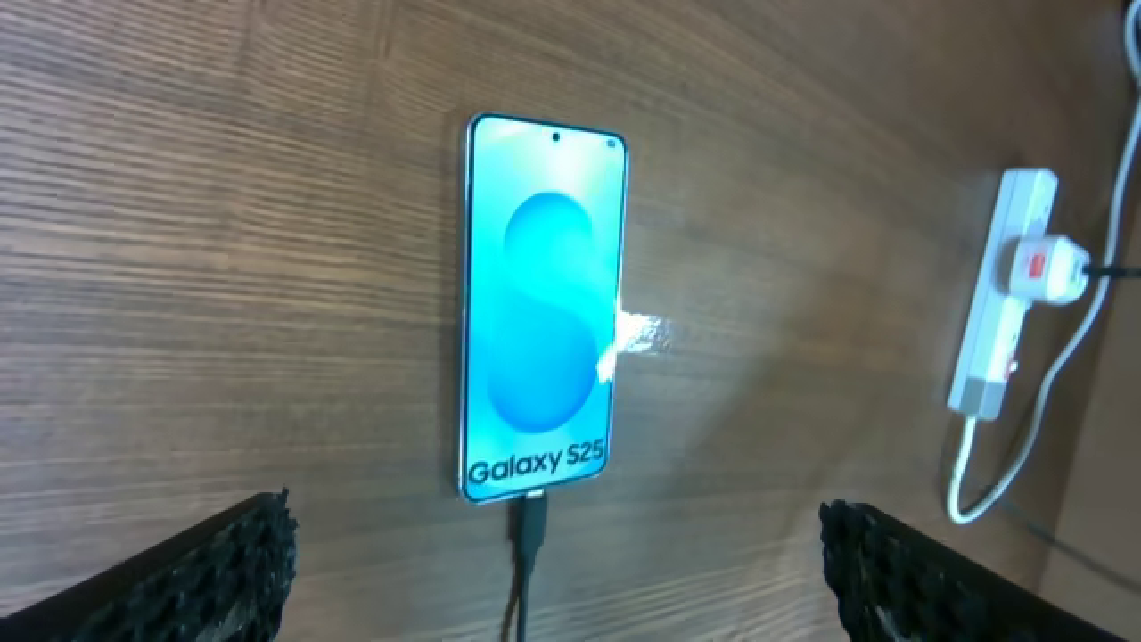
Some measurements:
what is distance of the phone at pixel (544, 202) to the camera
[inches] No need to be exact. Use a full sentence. Measured from the camera, the phone at pixel (544, 202) is 9 in away.
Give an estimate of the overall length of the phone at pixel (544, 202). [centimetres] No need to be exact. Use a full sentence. Judging from the image, the phone at pixel (544, 202) is about 14 cm long.
